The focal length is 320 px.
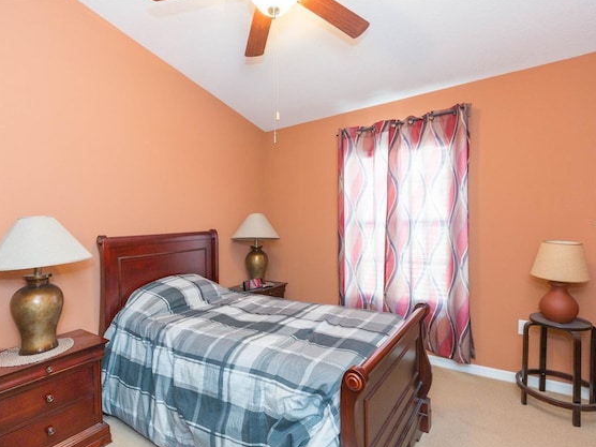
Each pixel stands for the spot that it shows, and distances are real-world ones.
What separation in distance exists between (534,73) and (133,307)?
11.7 ft

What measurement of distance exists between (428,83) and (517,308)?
2.06 meters

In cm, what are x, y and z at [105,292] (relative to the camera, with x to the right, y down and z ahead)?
(-145, 52, 238)

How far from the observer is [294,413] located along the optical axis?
141 centimetres

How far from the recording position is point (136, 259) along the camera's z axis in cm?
261

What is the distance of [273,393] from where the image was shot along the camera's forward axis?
149 centimetres

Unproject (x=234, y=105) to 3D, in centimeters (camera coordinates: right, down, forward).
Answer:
(-72, -132, 360)

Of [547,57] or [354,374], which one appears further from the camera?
[547,57]

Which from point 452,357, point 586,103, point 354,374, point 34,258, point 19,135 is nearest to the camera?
point 354,374

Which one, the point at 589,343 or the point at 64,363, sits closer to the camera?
the point at 64,363

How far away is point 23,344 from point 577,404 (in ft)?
11.2

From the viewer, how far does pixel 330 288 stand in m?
3.68

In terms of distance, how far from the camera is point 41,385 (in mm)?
1744

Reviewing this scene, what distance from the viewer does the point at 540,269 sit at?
230 centimetres

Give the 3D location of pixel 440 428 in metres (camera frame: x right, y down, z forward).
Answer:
(0.94, 1.36, 2.19)

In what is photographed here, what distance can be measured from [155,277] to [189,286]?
1.08 feet

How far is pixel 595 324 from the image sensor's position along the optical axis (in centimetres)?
244

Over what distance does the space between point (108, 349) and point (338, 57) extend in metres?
2.86

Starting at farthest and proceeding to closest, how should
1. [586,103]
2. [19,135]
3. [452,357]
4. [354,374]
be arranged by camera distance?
[452,357], [586,103], [19,135], [354,374]

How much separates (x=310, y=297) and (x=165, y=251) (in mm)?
1759

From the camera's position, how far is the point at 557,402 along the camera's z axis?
7.06 feet

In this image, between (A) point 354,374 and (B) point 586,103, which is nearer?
(A) point 354,374

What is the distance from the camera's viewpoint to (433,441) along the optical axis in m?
2.06
